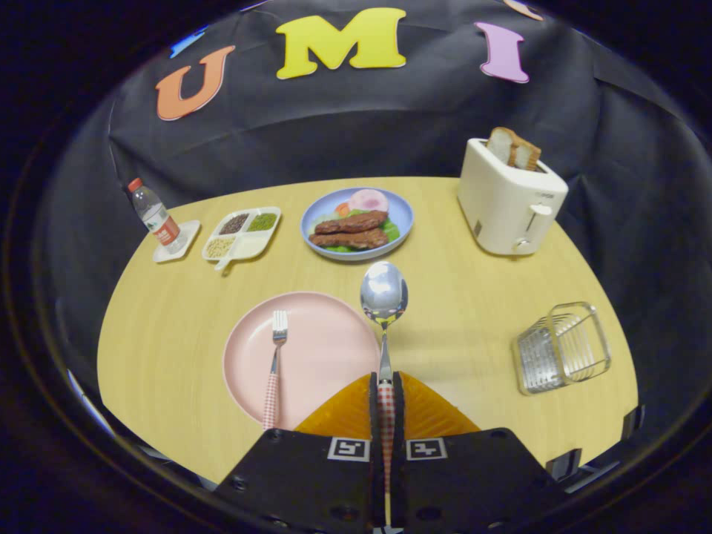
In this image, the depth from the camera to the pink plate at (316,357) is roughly 10.9 inches.
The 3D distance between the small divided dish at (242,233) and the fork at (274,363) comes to 12.0 inches.
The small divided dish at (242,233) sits 17.4 inches from the camera.
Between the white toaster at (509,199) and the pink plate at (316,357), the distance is 14.1 inches.
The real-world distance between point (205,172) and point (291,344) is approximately 27.6 inches.
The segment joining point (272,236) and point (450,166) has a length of 21.8 inches.
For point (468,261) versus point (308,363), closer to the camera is point (308,363).
